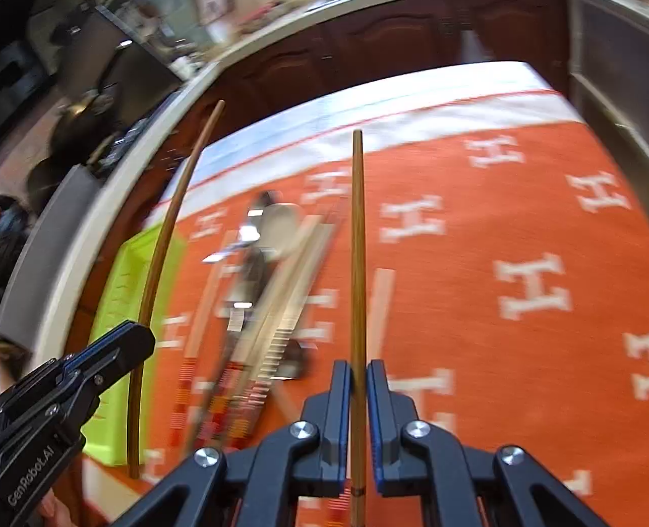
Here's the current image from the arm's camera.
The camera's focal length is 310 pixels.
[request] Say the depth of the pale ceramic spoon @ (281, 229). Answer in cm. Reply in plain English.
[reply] The distance from the camera to the pale ceramic spoon @ (281, 229) comes out to 28.7 cm.
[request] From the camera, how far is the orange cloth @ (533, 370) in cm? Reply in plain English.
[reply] The distance from the camera to the orange cloth @ (533, 370) comes out to 14.6 cm.
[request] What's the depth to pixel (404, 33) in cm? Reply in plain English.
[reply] The range from the camera to pixel (404, 33) is 67.7 cm.
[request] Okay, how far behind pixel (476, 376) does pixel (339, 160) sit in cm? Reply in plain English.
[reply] The distance from the camera to pixel (339, 160) minus the distance to pixel (476, 376) comes out to 17.3 cm.
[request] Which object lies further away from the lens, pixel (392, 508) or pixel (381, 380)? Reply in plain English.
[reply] From the camera's viewpoint, the farther of pixel (392, 508) and pixel (381, 380) is pixel (392, 508).
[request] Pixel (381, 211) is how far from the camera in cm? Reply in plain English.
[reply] The distance between the lens and pixel (381, 211) is 26.6 cm.
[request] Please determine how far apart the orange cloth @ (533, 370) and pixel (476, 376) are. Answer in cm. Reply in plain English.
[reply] The direct distance between the orange cloth @ (533, 370) and pixel (476, 376) works out to 3.7 cm.
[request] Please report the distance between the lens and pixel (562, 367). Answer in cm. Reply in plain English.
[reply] The range from the camera to pixel (562, 367) is 13.7 cm.
